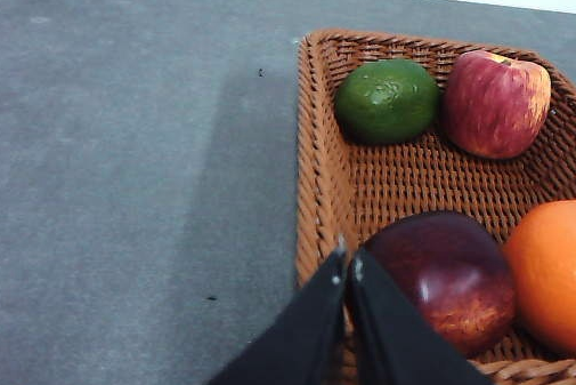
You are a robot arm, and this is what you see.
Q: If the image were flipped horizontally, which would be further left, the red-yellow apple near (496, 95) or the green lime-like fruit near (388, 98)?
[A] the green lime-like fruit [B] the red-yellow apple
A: B
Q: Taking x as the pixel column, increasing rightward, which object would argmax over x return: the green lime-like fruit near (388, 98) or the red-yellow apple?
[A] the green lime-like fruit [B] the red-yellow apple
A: B
